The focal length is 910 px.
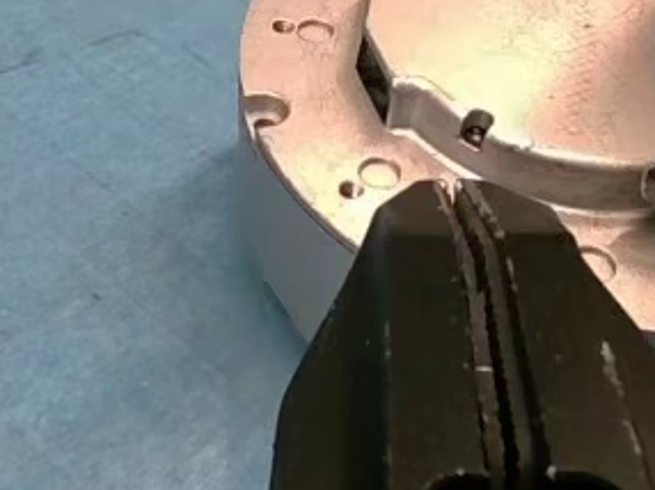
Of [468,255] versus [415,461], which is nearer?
[415,461]

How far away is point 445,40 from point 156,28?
0.09 meters

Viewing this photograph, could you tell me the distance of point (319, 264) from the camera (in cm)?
11.0

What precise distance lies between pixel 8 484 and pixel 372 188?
0.188ft

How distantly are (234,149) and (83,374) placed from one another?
0.05 m

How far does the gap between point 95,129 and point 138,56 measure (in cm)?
2.3

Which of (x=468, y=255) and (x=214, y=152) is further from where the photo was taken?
(x=214, y=152)

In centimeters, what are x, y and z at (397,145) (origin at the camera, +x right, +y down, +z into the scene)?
(0.9, -1.3, 11.3)

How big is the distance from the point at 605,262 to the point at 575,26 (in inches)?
1.40

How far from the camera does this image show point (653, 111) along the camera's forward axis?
0.11 meters

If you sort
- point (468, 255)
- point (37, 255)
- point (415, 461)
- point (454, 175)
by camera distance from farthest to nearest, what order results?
point (37, 255), point (454, 175), point (468, 255), point (415, 461)

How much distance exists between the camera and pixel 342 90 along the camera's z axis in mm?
117

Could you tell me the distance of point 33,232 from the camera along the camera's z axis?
5.64 inches

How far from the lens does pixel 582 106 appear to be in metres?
0.11

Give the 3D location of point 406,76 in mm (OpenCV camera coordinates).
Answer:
(10, -21, 112)

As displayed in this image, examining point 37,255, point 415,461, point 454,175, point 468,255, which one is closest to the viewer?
point 415,461

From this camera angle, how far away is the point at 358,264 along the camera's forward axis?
85mm

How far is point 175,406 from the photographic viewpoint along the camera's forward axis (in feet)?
0.41

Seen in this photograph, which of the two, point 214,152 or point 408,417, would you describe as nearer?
point 408,417

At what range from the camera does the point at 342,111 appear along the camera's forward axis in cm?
11.5

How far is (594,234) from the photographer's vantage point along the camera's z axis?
10.6 cm

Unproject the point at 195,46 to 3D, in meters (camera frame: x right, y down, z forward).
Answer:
(-0.027, -0.040, 0.181)
